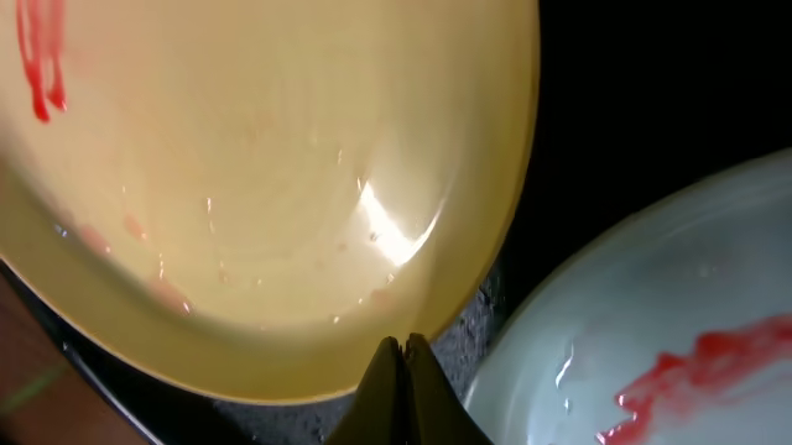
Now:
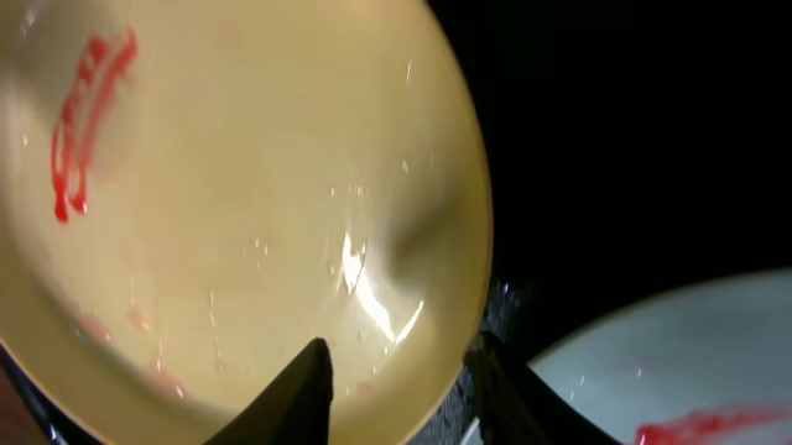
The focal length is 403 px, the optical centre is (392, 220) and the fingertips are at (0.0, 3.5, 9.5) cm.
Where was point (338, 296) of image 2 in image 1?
[348, 188]
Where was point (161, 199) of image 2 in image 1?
[146, 82]
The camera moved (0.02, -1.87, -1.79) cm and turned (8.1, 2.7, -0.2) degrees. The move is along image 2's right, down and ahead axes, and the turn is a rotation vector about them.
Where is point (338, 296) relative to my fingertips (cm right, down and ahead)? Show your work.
Match in image 1: (348, 188)
Lens distortion: small
Corrected for the turn = (348, 188) rotated by (-8.1, -2.7, 0.2) degrees = (329, 245)
Disparity in y = 245 - 296 = -51 px
Pixels from centre = 245 - 220 = 25 px
Depth = (focal length * move down - pixels from centre * move ahead) / disparity = (403 * (-1.87) - 25 * (-1.79)) / (-51) = (-753.61 - (-44.75)) / (-51) = -708.86 / (-51) = 13.9 cm
Right of the camera = (x - centre x) * depth / focal length = (338 - 392) * 13.9 / 403 = -1.9 cm
Down from the camera = (y - centre y) * depth / focal length = (296 - 220) * 13.9 / 403 = 2.6 cm
Offset = (right, down, depth) - fingertips = (-1.9, 2.6, 13.9) - (0.0, 3.5, 9.5) = (-1.9, -0.9, 4.4) cm
Is that point where the fingertips would close? no
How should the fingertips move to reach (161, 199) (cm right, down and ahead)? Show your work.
Match in image 1: (146, 82)
Lens distortion: small
Corrected for the turn = (146, 82) rotated by (-8.1, -2.7, 0.2) degrees = (130, 139)
Disparity in y = 139 - 199 = -60 px
Pixels from centre = 139 - 220 = -81 px
Depth = (focal length * move down - pixels from centre * move ahead) / disparity = (403 * (-1.87) - (-81) * (-1.79)) / (-60) = (-753.61 - 144.99) / (-60) = -898.6 / (-60) = 15.0 cm
Right of the camera = (x - centre x) * depth / focal length = (161 - 392) * 15.0 / 403 = -8.6 cm
Down from the camera = (y - centre y) * depth / focal length = (199 - 220) * 15.0 / 403 = -0.8 cm
Offset = (right, down, depth) - fingertips = (-8.6, -0.8, 15.0) - (0.0, 3.5, 9.5) = (-8.6, -4.3, 5.5) cm
Is that point where the fingertips would close? no
